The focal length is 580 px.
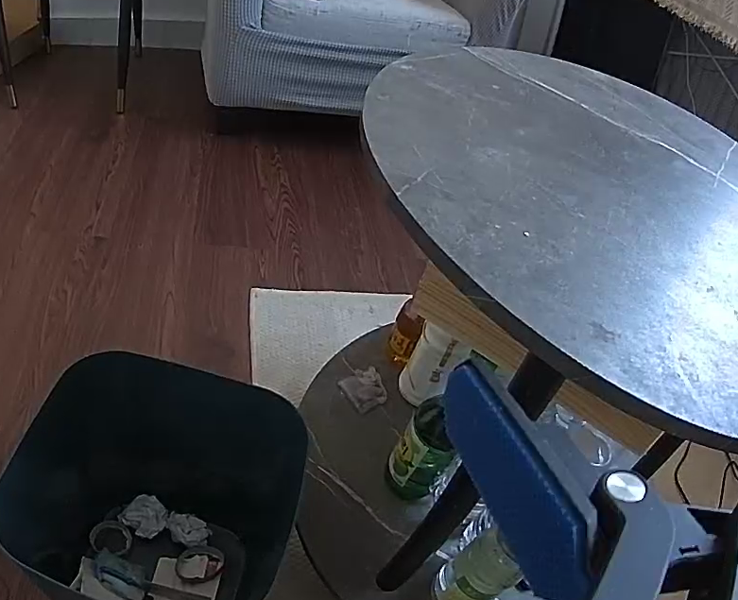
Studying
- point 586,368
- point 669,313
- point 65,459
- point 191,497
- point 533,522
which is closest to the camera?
point 533,522

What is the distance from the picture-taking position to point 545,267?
11.83 inches

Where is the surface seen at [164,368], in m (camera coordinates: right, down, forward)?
(-0.177, 0.065, 0.491)

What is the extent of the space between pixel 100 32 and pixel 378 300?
51.82 inches

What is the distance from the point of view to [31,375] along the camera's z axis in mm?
741

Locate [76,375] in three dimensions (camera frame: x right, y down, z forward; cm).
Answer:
(-25.0, 7.4, 46.1)

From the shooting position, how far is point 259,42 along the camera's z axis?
1109mm

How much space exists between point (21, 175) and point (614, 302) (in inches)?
46.33

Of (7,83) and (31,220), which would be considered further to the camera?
(7,83)

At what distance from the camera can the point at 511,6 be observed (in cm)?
116.2

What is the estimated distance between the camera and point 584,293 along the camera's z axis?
0.293 m

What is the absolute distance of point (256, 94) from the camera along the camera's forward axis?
1.204 meters

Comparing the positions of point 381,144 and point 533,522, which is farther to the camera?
point 381,144

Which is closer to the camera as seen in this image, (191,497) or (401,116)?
(401,116)

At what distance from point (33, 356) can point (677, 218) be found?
32.70 inches

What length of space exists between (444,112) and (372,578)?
1.438 ft

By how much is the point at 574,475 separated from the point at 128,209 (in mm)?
1106

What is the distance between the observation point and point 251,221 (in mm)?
1112

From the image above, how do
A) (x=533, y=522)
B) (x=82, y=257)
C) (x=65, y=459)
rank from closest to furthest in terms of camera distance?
(x=533, y=522) → (x=65, y=459) → (x=82, y=257)

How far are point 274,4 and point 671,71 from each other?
1418 mm

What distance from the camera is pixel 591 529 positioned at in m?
0.081

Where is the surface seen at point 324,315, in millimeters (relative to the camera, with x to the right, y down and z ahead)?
(-74, 25, 977)

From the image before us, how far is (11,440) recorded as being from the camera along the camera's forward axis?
2.160 ft
